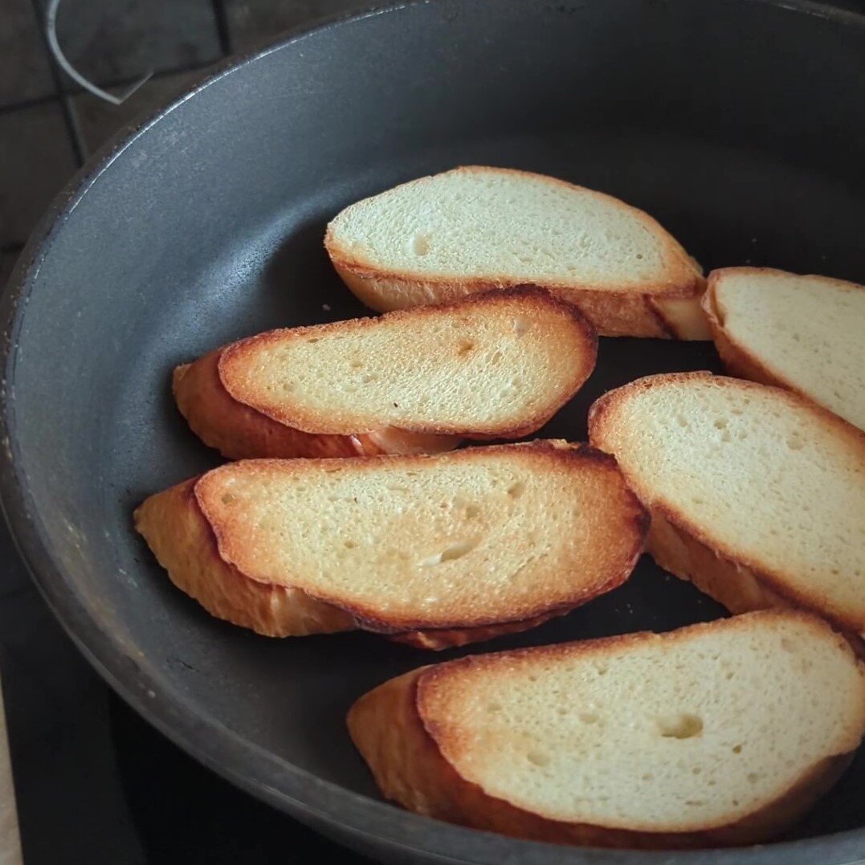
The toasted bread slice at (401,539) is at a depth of 35.5 centimeters.
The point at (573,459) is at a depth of 36.8 centimeters.
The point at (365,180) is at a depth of 44.7 centimeters.
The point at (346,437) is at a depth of 37.6 centimeters.
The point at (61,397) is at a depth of 36.3 centimeters.
